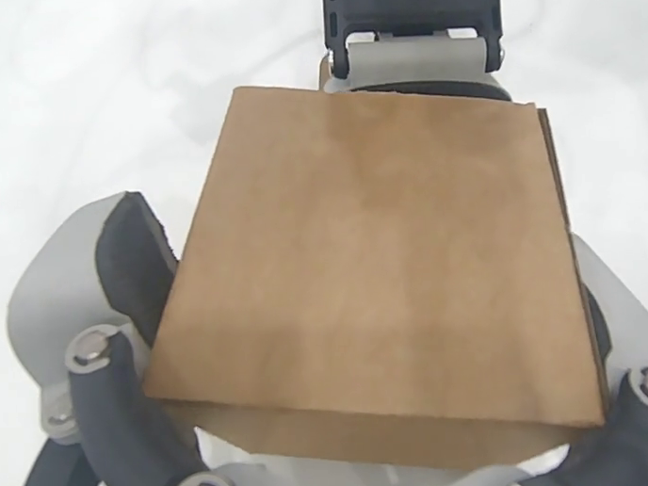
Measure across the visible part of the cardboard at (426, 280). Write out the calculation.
Real size ≈ 8.3 cm
Edges: (180, 263), (582, 292)
Size in pixels = √((582 − 180)² + (292 − 263)²) = 403 px
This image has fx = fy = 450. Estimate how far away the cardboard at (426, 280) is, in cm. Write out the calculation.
Distance = focal length × real size ÷ size in pixels = 450 × 8.3 ÷ 403 = 9.3 cm
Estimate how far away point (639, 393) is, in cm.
7.8
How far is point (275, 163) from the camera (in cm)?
10.8
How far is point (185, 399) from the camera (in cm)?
7.9
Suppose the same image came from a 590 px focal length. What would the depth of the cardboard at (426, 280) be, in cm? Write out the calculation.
Distance = focal length × real size ÷ size in pixels = 590 × 8.3 ÷ 403 = 12.2 cm
